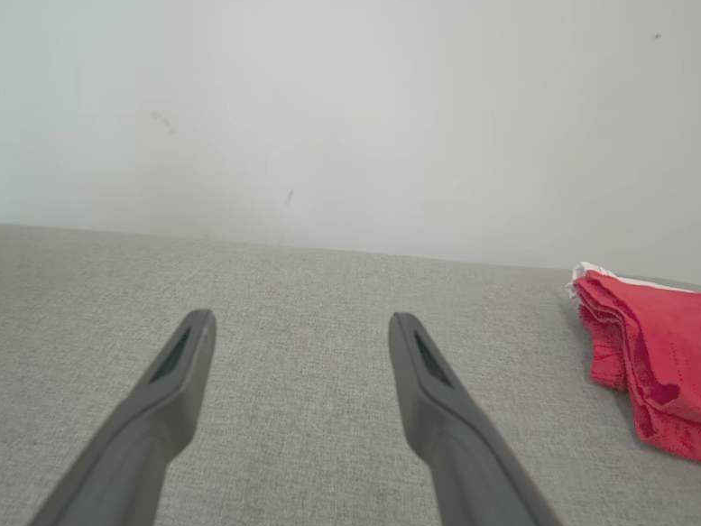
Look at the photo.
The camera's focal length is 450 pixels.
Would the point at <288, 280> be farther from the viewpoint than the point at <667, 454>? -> yes
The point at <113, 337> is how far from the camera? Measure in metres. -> 0.248 m
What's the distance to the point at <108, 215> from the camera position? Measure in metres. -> 0.599 m
